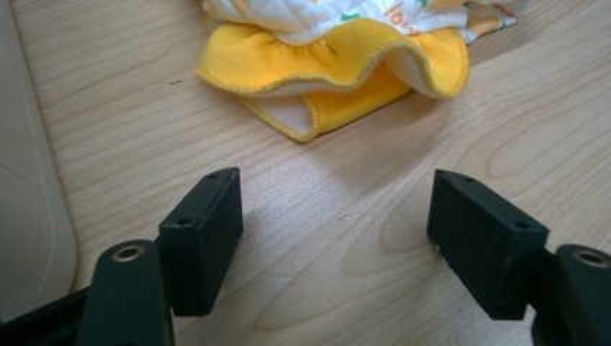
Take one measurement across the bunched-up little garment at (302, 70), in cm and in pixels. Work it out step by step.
Actual size: about 11.0 cm
Opposite edges: (196, 70), (467, 70)
Size in pixels = 467 - 196 = 271 px
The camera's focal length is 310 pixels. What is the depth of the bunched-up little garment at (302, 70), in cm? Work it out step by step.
Depth = focal length * actual size / size in pixels = 310 * 11.0 / 271 = 12.6 cm
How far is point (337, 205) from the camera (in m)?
0.11
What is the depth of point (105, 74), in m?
0.14
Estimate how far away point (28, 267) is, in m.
0.08
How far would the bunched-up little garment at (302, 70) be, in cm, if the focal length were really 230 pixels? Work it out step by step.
Depth = focal length * actual size / size in pixels = 230 * 11.0 / 271 = 9.3 cm
